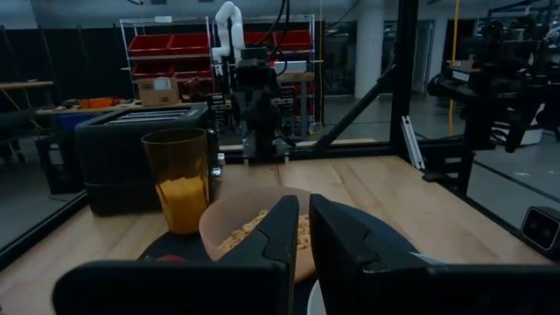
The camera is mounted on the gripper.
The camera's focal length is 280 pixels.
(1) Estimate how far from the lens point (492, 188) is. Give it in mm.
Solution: 2559 millimeters
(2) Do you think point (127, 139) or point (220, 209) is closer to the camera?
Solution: Point (220, 209)
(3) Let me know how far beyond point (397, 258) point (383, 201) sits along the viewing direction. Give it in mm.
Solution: 473 millimeters
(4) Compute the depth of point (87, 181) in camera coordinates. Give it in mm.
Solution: 501 millimeters
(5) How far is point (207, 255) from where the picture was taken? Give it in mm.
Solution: 394 millimeters
